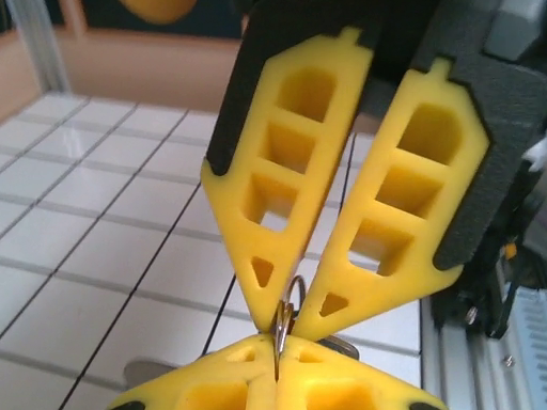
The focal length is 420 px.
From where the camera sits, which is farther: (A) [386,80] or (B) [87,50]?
(B) [87,50]

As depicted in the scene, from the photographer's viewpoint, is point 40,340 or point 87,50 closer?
point 40,340

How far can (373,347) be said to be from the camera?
1.338 ft

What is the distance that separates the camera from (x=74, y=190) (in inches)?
23.02

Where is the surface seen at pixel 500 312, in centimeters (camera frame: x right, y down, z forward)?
(22.7, 10.7, 42.3)

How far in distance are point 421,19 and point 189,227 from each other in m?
0.464

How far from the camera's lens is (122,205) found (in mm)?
562

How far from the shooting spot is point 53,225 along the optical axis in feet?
1.735

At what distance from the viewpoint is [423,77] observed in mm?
82

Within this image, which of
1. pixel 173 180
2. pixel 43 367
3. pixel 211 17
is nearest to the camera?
pixel 43 367

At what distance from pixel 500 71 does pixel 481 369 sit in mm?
388

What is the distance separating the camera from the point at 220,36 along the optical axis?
0.733 m

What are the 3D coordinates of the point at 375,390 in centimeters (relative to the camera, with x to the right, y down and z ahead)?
(1.7, 3.0, 6.8)

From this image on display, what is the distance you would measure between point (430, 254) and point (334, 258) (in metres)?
0.019

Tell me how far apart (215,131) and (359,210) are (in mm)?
34

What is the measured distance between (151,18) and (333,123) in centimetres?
76.5

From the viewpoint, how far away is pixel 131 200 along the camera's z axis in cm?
57.0

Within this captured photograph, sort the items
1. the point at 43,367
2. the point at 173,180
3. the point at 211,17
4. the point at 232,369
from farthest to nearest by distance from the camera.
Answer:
the point at 211,17 > the point at 173,180 > the point at 43,367 > the point at 232,369

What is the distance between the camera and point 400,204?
0.314 ft

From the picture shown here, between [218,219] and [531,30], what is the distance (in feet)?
0.231

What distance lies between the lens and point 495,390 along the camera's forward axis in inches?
14.81

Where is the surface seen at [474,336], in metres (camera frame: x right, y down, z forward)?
(0.198, 0.130, 0.416)

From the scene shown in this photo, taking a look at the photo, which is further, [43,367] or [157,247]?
[157,247]
